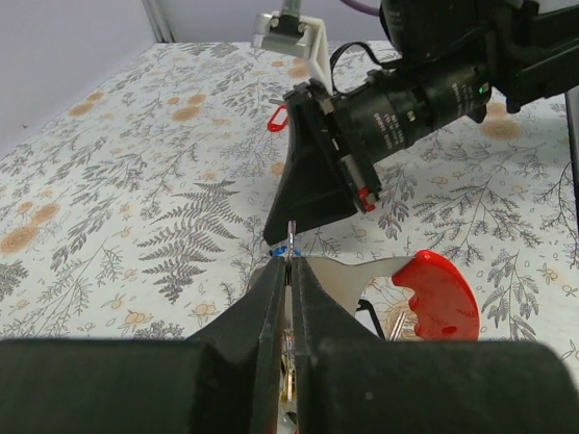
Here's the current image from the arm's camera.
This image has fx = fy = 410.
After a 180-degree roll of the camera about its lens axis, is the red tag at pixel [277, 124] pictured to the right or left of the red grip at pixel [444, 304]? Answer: right
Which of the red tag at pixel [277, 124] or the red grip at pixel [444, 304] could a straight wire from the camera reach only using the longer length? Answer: the red tag
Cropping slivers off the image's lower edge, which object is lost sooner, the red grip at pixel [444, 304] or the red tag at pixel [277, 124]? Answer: the red grip
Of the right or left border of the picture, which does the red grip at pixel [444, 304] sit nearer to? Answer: right
